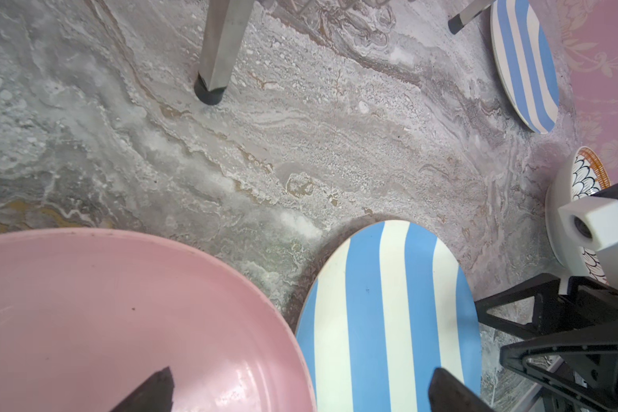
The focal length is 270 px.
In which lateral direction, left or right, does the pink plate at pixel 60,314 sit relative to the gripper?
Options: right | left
left

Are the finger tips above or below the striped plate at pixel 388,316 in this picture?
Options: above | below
below

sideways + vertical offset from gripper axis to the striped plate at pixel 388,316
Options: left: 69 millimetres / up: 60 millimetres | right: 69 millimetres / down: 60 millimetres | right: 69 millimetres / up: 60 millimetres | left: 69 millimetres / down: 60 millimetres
right: 69 millimetres / down: 60 millimetres

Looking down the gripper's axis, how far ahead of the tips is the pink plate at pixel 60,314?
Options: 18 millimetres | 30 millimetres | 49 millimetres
18 millimetres

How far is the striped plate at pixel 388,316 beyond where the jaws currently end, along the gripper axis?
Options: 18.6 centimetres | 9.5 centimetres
9.5 centimetres

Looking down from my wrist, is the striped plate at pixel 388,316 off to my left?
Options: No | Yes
No

